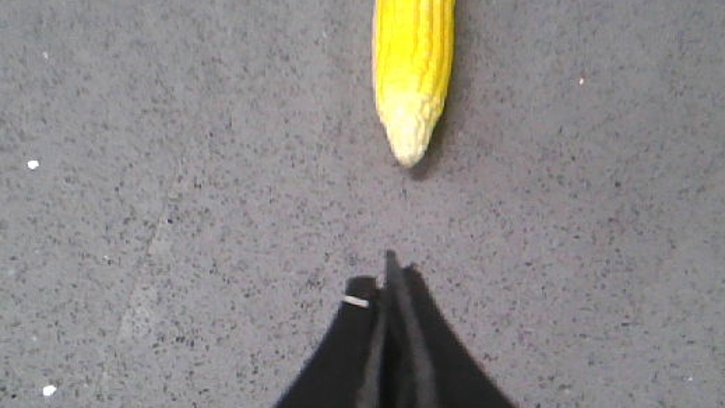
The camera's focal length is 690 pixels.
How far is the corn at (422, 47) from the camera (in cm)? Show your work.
True size ~ 4.5 cm
Edge pixels: (374, 46), (453, 49)
Apparent size = sqrt((453 - 374)**2 + (49 - 46)**2) = 79 px
Distance from the camera = focal length * true size / apparent size = 690 * 4.5 / 79 = 39.3 cm
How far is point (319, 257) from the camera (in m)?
0.337
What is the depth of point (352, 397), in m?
0.077
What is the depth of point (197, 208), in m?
0.356
